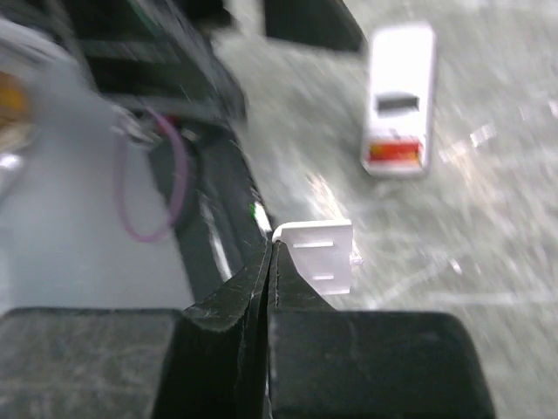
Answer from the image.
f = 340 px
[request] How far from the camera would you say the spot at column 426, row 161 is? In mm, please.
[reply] 293 mm
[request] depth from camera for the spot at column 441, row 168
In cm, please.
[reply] 29.2 cm
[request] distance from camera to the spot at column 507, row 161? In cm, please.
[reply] 27.0 cm
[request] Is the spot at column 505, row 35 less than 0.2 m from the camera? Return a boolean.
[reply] false
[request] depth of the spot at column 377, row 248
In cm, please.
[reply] 30.5 cm
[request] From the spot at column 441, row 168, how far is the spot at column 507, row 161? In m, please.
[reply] 0.049 m
